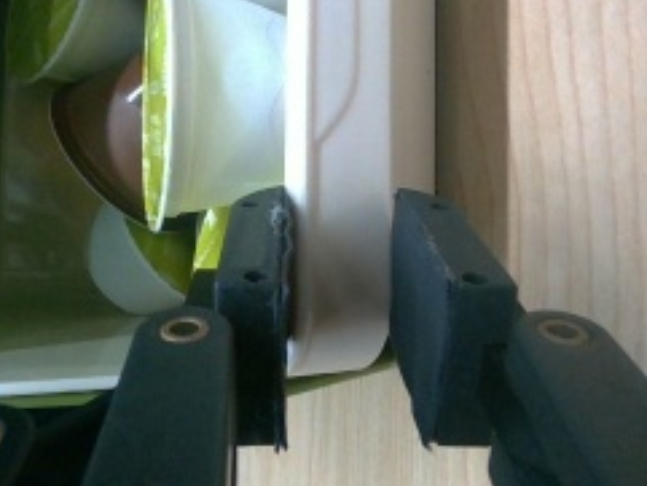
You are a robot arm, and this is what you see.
<question>Tell me the distance between the camera and the spot at (x=578, y=218). [inches] Leave out the unit.</question>
<answer>4.9</answer>
<question>How far does the white tray at (x=361, y=100) lie from the point of view of this shot in inches? Leave out the unit.</question>
<answer>3.8</answer>
<question>From the camera, how far is the spot at (x=420, y=476) in inches? Leave out the unit.</question>
<answer>6.8</answer>
<question>I'd like the distance from the camera to the spot at (x=328, y=404). [inches] Leave out the unit.</question>
<answer>8.8</answer>
<question>What's the camera's distance to the spot at (x=390, y=197) in inches? Leave out the unit.</question>
<answer>3.9</answer>
<question>I'd like the distance from the camera to the spot at (x=385, y=439). [inches] Leave out the unit.</question>
<answer>7.4</answer>
<question>Give me the range from the camera to the spot at (x=527, y=417). [inches] Leave out the unit.</question>
<answer>2.8</answer>
<question>What depth does the camera see the spot at (x=267, y=396) at in inches? Leave out the unit.</question>
<answer>3.1</answer>
